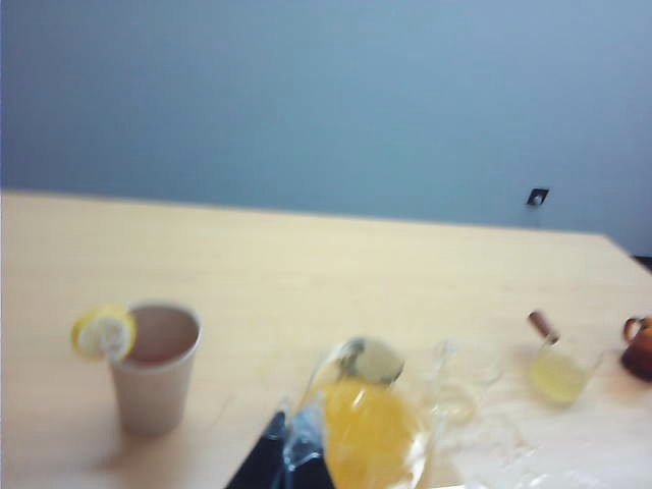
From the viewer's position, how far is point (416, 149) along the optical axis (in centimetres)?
196.8

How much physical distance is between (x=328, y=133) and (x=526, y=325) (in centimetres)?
134.5

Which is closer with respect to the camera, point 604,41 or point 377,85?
point 377,85

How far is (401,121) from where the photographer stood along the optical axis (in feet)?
6.159

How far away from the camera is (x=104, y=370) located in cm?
44.3

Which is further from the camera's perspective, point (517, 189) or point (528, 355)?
point (517, 189)

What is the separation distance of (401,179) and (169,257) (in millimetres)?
1553

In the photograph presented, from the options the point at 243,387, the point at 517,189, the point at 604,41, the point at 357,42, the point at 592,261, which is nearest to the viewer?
the point at 243,387

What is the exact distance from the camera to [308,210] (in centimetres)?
201.1

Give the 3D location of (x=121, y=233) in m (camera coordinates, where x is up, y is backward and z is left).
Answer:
(0.016, -0.638, 0.292)

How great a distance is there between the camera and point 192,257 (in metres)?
0.622

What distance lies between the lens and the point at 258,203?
1.936 m

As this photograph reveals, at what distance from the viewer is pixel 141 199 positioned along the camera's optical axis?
179.7cm

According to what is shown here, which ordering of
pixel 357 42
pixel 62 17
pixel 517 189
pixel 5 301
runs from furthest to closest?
1. pixel 517 189
2. pixel 357 42
3. pixel 62 17
4. pixel 5 301

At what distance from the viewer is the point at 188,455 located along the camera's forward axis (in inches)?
15.28

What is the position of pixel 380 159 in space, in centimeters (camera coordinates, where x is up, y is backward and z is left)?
(36.6, -195.7, -19.4)

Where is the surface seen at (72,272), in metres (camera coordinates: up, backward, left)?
(-0.032, -0.551, 0.310)

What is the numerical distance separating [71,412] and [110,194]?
153.6 centimetres

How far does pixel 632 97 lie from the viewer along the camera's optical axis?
2.080 meters

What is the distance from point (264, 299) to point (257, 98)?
127.9 cm

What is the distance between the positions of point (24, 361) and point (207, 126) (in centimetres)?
139.4

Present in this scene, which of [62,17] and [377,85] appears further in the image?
[377,85]

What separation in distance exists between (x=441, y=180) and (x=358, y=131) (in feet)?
1.605
